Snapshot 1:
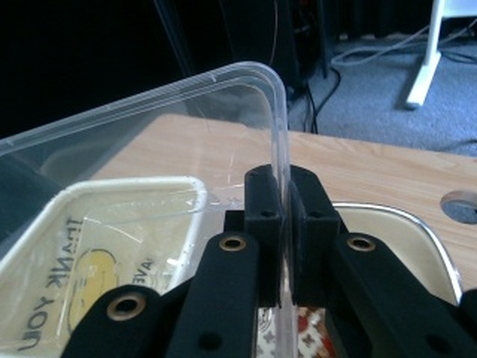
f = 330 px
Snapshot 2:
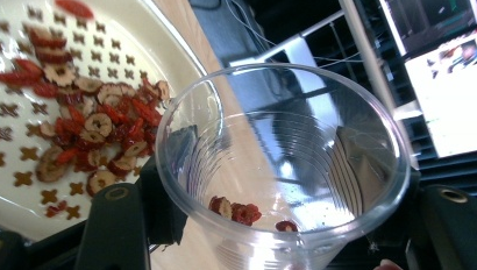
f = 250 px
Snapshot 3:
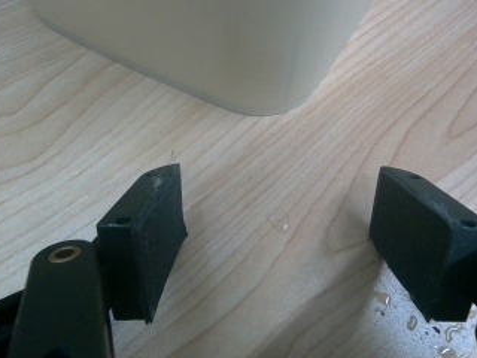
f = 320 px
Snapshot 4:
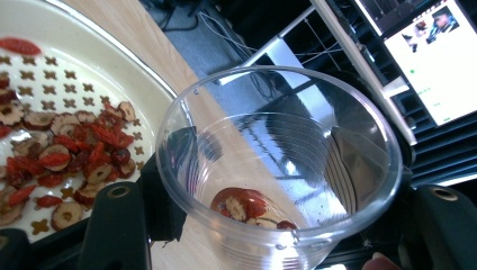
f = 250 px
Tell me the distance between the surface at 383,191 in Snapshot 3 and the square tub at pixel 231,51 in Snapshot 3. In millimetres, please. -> 63 millimeters.
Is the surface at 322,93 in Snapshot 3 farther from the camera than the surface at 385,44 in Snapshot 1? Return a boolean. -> False
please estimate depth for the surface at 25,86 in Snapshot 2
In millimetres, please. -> 118 millimeters.
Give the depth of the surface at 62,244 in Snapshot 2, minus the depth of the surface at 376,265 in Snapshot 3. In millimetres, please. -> -38 millimeters.
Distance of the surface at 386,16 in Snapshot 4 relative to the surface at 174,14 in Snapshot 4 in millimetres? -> 1318 millimeters.
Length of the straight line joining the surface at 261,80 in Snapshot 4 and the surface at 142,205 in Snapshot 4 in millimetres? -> 83 millimeters.
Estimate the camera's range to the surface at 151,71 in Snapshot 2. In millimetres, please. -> 179 millimeters.
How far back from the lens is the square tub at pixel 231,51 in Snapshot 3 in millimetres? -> 103 millimeters.
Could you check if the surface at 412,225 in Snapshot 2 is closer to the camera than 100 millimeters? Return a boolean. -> True
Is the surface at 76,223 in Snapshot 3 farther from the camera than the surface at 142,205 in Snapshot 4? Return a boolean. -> True
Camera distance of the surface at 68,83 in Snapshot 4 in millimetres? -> 154 millimeters.
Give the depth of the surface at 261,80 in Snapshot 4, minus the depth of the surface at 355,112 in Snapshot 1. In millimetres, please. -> -1396 millimeters.
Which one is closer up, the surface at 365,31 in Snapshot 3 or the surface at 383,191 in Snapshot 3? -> The surface at 383,191 in Snapshot 3.
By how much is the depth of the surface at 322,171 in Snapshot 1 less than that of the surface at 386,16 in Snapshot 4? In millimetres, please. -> 1008 millimeters.
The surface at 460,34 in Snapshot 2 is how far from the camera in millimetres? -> 1357 millimeters.
